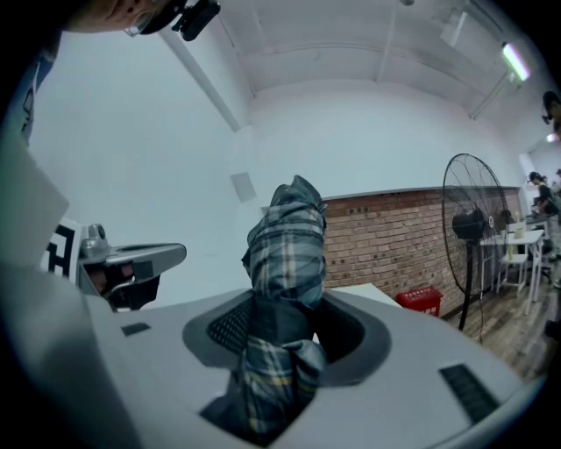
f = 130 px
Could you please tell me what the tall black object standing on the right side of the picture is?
It is a large black fan on a stand.
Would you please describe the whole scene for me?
A folded plaid item, which looks like an umbrella, is in the middle of the view, in front of a pale surface with a dark-rimmed opening. Behind it is a white room with a section of brick wall, a black standing fan and a red container on the floor. Some white furniture and people can be seen at the far right.
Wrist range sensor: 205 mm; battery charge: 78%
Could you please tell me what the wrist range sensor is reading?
The wrist range sensor is reading 205 mm.
Measure point (230, 235) to the folded plaid umbrella at (283, 290), straight line. Roughly is fine.
876 millimetres
Which one is closer to the lens, point (266, 138) or point (230, 235), in this image?
point (230, 235)
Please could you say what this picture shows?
It shows a wide-angle view of a folded plaid item, apparently an umbrella, close to the camera in a white room with a partly brick wall.
Estimate how far from the lens point (256, 256) is. Roughly is fine.
98 millimetres
Quick one: depth of the folded plaid umbrella at (283, 290)? Roughly is fine.
84 millimetres
